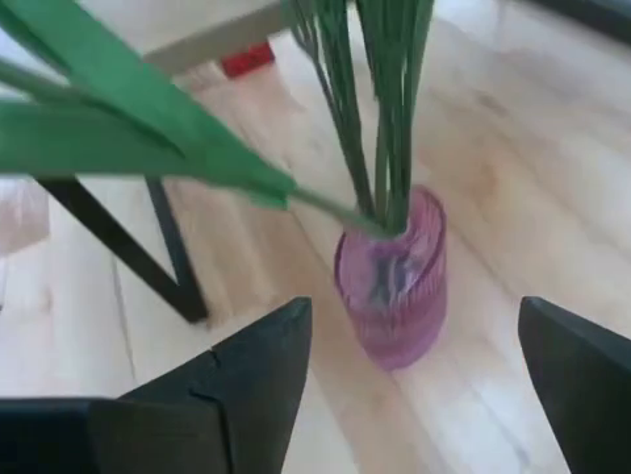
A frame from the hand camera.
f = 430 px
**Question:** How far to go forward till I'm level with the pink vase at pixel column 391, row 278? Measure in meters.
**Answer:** 0.062

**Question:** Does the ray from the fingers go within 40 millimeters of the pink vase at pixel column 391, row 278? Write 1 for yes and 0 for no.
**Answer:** 1

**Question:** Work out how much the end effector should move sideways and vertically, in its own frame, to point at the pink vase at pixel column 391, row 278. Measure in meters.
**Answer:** left 0.004 and down 0.021

